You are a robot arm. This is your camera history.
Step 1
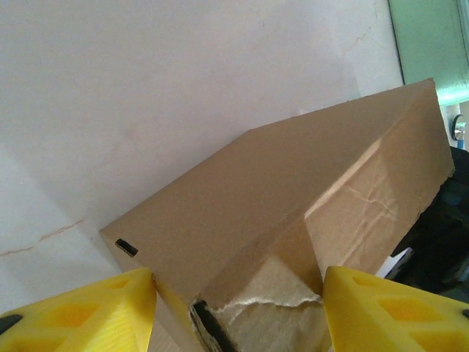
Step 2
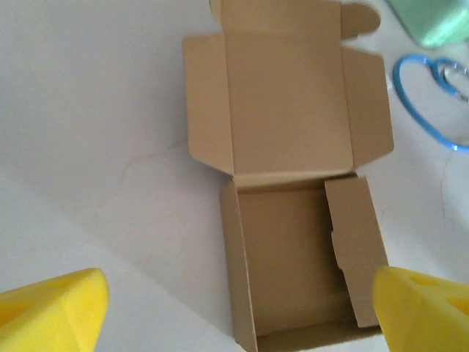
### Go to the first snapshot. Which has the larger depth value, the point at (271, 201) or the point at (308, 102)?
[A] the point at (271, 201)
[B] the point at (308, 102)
[B]

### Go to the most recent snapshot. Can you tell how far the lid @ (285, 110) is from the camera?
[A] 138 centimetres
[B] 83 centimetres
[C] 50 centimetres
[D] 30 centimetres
[D]

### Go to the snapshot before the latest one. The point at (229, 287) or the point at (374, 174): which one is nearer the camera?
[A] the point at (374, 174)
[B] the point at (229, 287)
[B]

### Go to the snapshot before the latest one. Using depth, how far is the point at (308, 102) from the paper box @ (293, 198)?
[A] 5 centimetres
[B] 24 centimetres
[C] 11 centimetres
[B]

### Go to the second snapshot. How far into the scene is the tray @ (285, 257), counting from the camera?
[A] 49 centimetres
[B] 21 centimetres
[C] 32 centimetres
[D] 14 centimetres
[C]

